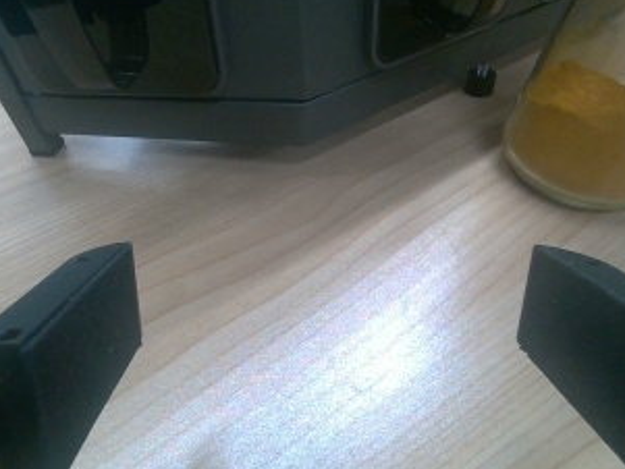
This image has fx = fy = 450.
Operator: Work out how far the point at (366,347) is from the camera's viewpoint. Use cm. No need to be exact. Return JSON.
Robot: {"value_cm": 10}
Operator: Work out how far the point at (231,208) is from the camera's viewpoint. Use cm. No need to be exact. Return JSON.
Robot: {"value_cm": 13}
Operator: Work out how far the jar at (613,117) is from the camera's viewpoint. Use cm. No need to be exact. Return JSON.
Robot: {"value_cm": 11}
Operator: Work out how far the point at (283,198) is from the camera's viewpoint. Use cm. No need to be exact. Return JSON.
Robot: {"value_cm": 14}
